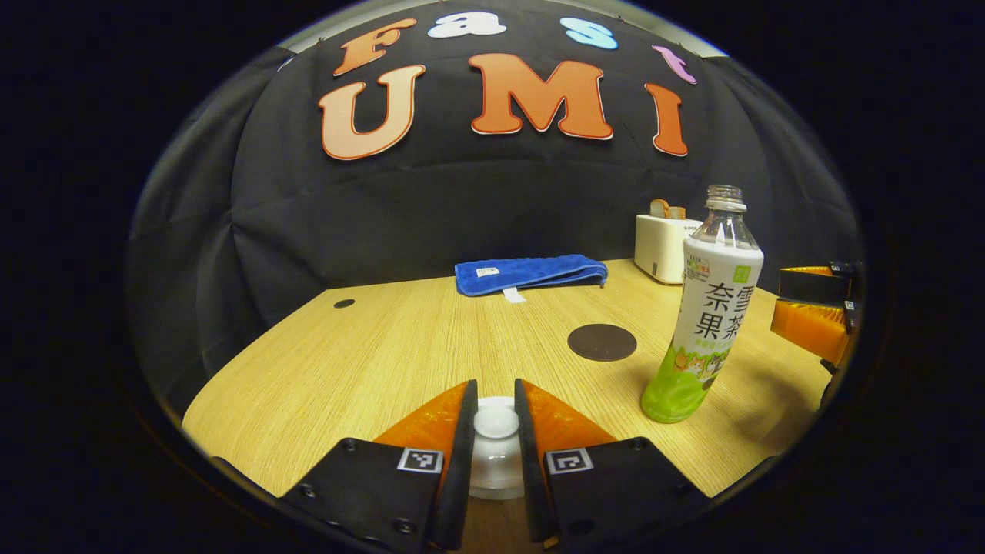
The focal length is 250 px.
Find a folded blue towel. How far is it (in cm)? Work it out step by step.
Pixel: (527, 275)
Endpoints: (456, 280), (606, 267)
Span in pixels = √((606 - 456)² + (280 - 267)²) = 151 px
Physical span ≈ 36.6 cm
Depth = focal length × physical span / span in pixels = 250 × 36.6 / 151 = 60.6 cm
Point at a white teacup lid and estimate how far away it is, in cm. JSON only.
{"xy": [496, 453], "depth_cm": 9.0}
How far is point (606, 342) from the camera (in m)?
0.319
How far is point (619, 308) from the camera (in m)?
0.413
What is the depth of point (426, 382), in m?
0.271
